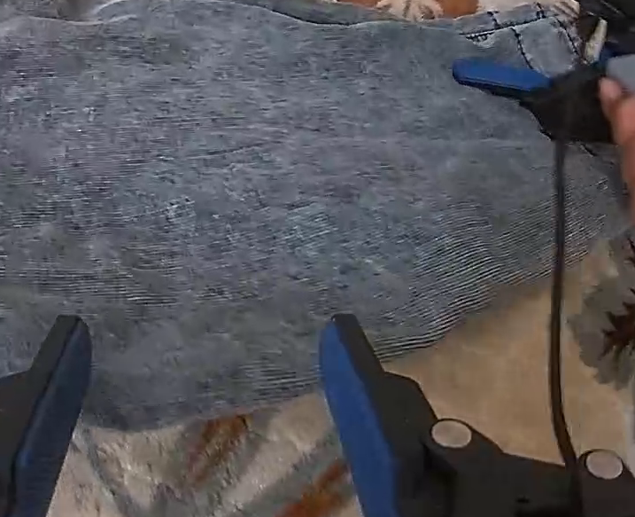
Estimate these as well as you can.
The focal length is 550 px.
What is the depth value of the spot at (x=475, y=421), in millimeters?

Approximately 197 mm

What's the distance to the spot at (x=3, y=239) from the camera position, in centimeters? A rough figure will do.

Approximately 16 cm

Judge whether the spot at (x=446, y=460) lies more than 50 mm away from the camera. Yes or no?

Yes

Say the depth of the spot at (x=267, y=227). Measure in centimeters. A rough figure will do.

Approximately 20 cm

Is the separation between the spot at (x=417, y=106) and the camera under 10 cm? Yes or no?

No

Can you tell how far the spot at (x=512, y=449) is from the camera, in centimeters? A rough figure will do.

Approximately 20 cm

